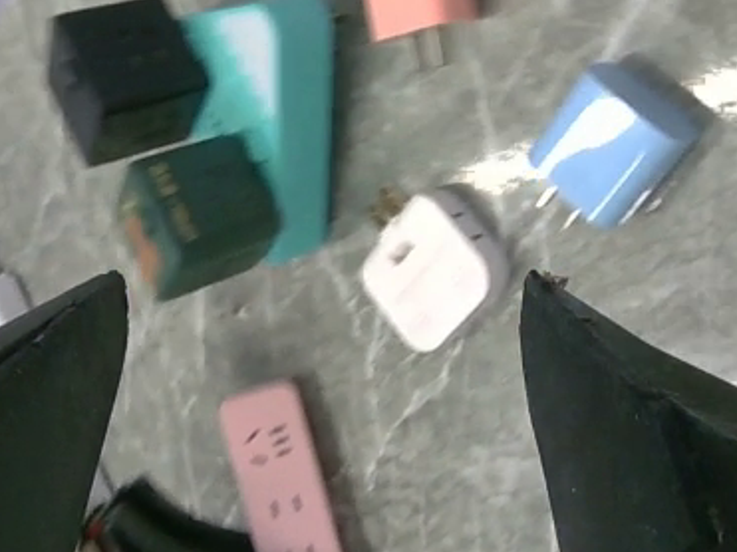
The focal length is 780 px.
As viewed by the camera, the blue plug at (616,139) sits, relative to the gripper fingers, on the right.
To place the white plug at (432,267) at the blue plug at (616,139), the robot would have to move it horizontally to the right in the image.
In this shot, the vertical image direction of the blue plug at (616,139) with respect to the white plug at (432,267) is up.
